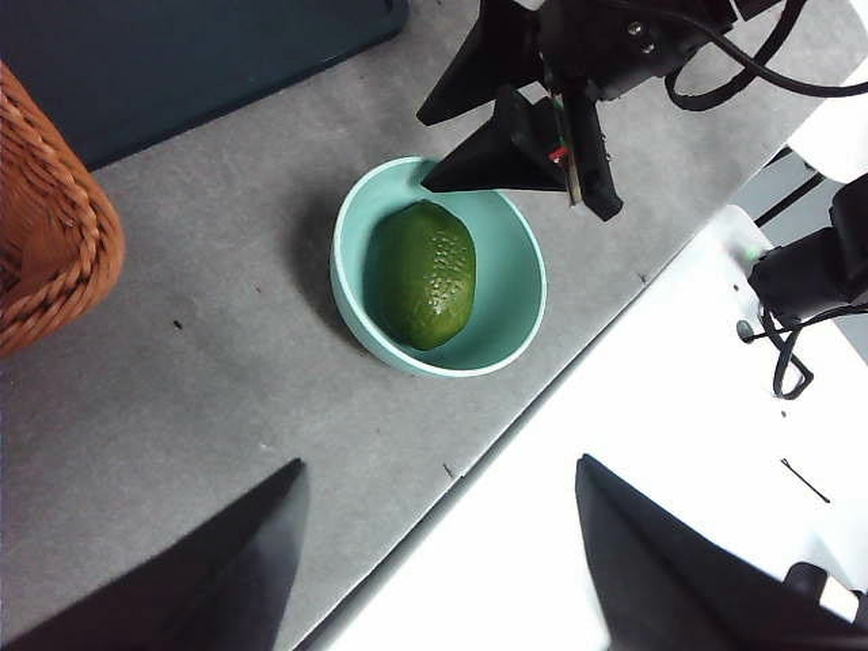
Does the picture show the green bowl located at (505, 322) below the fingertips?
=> No.
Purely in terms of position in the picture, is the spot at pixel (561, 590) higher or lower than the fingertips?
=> In the picture, the spot at pixel (561, 590) appears lower than the fingertips.
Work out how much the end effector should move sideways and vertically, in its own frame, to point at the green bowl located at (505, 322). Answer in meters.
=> It's 0.033 m to the right and 0.047 m down.
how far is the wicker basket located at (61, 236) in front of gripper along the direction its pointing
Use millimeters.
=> About 132 mm along the axis.
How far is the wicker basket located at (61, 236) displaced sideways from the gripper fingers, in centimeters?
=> Looks like 15.0 cm to the left.
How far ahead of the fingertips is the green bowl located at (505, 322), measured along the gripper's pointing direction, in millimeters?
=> Estimated 217 mm.
